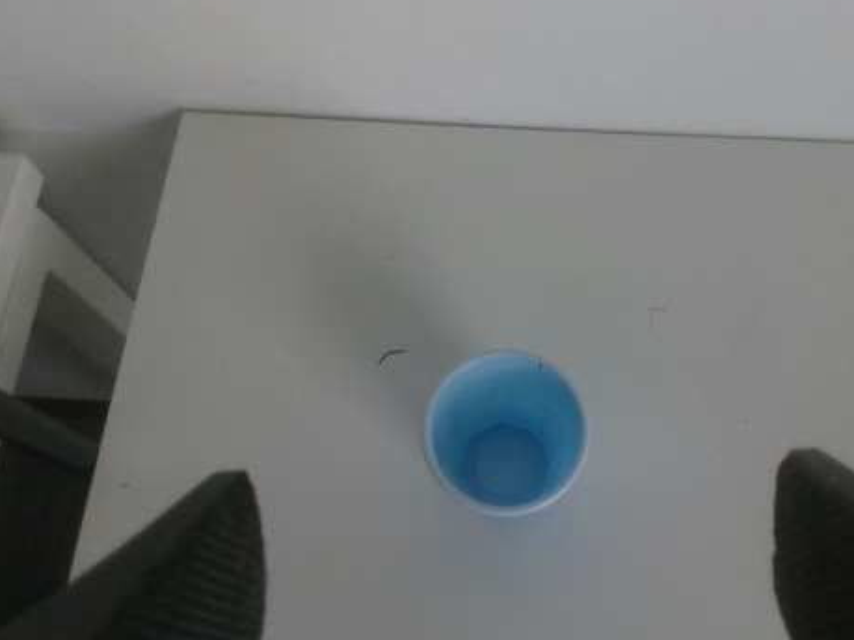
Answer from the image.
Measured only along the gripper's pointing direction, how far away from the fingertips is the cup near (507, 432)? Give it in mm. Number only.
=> 292
